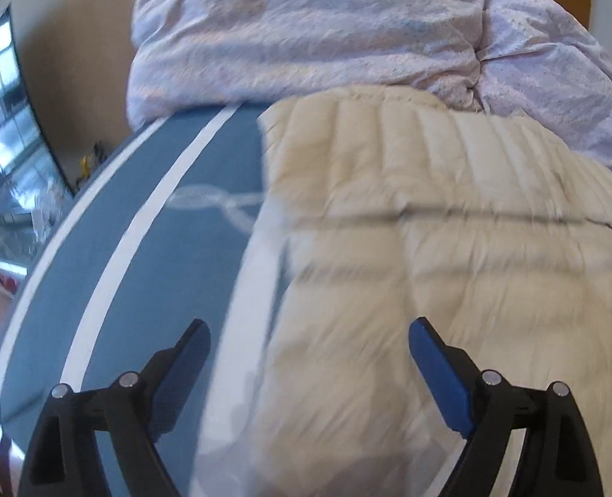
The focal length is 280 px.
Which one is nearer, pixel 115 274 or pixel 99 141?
pixel 115 274

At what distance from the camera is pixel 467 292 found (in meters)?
0.149

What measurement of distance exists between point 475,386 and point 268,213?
0.202 meters

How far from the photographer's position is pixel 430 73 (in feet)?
1.083

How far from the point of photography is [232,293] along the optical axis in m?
0.184

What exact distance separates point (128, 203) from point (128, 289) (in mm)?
120

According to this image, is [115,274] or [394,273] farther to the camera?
[115,274]

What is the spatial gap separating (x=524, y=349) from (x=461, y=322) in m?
0.048

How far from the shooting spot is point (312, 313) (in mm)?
149

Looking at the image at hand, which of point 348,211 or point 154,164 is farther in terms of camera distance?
point 154,164

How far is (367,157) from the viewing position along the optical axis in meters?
0.220

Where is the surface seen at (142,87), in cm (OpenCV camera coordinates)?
(-29.4, -28.7, 36.8)

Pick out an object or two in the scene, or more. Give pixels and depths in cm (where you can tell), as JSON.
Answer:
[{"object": "blue bed cover", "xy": [142, 236], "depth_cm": 22.4}, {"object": "cream quilted puffer jacket", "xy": [447, 236], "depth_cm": 17.2}, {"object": "crumpled lilac duvet", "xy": [334, 34], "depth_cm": 32.1}, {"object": "window", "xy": [2, 124]}]

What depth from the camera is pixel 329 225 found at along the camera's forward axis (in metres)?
0.182

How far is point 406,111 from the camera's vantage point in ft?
0.896

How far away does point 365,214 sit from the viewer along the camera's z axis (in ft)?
0.619

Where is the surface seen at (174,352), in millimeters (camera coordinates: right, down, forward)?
(-46, 36, 83)

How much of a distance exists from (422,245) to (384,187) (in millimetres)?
55
